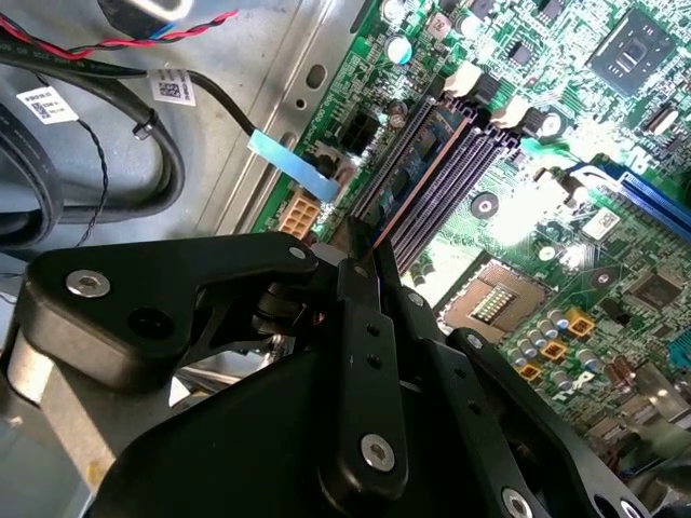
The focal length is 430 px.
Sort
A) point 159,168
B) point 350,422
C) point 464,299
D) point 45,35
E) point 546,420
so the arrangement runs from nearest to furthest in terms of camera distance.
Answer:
point 350,422
point 546,420
point 45,35
point 159,168
point 464,299

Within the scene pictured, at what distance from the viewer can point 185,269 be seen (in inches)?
3.34

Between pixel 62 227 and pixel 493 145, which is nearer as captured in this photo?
pixel 493 145

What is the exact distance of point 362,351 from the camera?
0.273ft

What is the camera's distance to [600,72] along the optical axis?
15.4 centimetres

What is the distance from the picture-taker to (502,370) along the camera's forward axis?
108mm

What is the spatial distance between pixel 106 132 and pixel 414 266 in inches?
5.60

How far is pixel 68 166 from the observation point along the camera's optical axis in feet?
0.595

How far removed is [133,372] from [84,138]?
0.150 meters

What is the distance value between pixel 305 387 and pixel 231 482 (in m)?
0.024

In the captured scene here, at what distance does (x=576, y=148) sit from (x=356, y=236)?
9.6 cm

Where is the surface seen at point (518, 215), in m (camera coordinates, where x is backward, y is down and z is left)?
(-0.184, -0.019, -0.075)

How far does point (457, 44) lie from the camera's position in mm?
147

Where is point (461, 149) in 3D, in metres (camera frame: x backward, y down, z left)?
(-0.161, -0.041, -0.044)

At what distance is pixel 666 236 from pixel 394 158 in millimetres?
134

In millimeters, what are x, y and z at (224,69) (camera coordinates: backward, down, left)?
(-164, -73, 46)

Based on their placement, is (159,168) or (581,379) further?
(581,379)

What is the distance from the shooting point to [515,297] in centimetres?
20.5

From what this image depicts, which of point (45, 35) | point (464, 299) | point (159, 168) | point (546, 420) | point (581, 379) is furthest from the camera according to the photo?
point (581, 379)

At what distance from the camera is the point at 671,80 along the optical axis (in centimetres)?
15.6

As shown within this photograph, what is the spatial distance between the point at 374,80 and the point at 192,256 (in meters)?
0.099

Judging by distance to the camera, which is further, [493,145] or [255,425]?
[493,145]

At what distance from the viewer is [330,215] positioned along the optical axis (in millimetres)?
177
